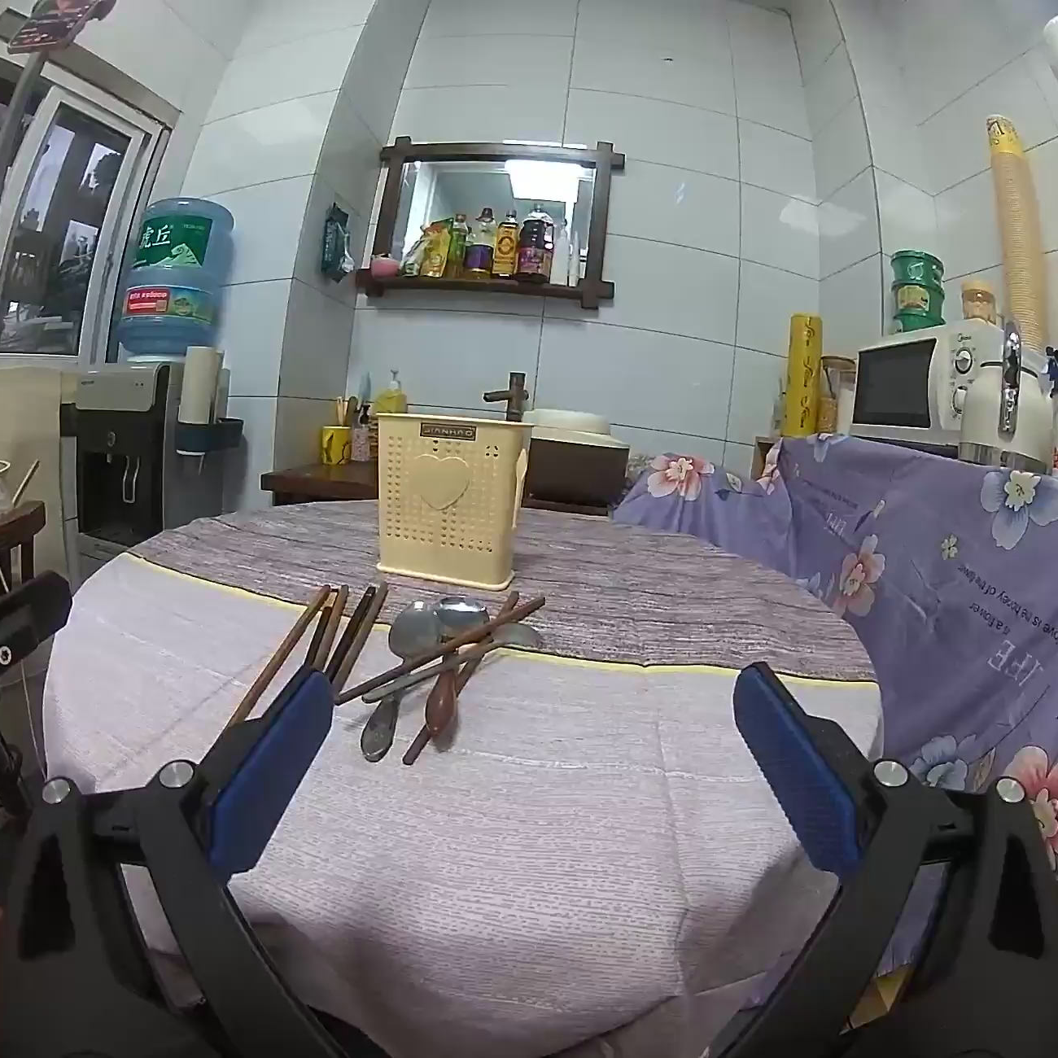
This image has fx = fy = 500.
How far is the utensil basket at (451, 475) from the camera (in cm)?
48.6
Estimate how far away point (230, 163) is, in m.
0.943
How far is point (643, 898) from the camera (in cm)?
14.1
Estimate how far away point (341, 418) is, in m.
1.417
